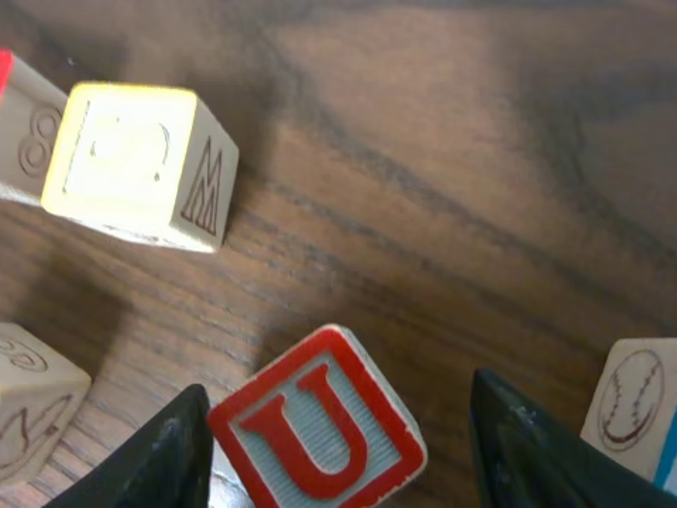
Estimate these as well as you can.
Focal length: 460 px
Prompt: How much distance separates the camera from the point at (669, 172)?
[a] 7.1 cm [b] 11.3 cm
Response: [b] 11.3 cm

Prompt: Could you figure out which of the point at (402, 133) and the point at (642, 418) is farther away?
[a] the point at (402, 133) [b] the point at (642, 418)
Response: [a] the point at (402, 133)

Prompt: dist the point at (507, 306) to the point at (318, 138)?
[a] 6.5 cm [b] 10.0 cm [c] 15.3 cm
Response: [a] 6.5 cm

Prompt: Which one is closer to the lens, the point at (318, 138) or the point at (202, 107), in this image?
[a] the point at (202, 107) [b] the point at (318, 138)
Response: [a] the point at (202, 107)

Prompt: how far apart the point at (642, 418) and the point at (202, 107)
[a] 16.6 cm [b] 10.6 cm
Response: [b] 10.6 cm

Prompt: How far from the camera would you say the point at (507, 306) is?
[a] 23.0 cm [b] 11.1 cm
Response: [b] 11.1 cm

Prompt: What depth would a depth sensor at the camera report for the point at (59, 113)?
[a] 23.8 cm [b] 11.9 cm
Response: [b] 11.9 cm

